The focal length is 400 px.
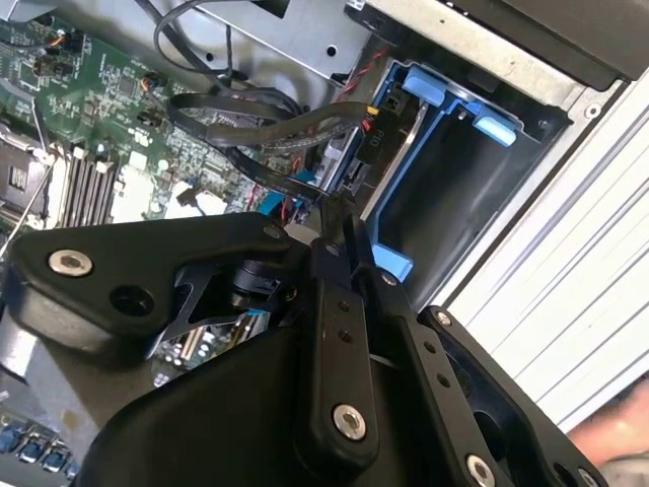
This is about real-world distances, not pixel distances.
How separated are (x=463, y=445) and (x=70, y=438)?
0.214 feet

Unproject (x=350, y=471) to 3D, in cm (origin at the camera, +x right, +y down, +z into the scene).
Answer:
(0.4, 3.5, 6.1)

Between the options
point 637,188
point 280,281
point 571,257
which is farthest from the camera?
point 571,257

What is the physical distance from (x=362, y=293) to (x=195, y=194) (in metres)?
0.254

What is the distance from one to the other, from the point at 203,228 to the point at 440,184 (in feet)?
0.649

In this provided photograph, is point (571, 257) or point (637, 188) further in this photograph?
point (571, 257)

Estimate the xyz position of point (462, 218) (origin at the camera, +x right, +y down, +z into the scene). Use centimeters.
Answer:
(7.2, -1.2, 20.6)

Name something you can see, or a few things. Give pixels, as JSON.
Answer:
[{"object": "disk wire", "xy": [264, 170]}]

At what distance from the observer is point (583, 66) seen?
0.134 metres

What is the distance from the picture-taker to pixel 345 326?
88mm

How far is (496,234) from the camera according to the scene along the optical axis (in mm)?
169

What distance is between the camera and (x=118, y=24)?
0.988ft

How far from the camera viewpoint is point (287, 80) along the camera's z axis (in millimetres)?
299

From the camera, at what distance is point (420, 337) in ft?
0.312

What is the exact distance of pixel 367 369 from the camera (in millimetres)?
79

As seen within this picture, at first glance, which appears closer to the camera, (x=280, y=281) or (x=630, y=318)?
(x=280, y=281)

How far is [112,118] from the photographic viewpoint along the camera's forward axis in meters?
0.321

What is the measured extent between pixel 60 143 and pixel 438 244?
1.047ft
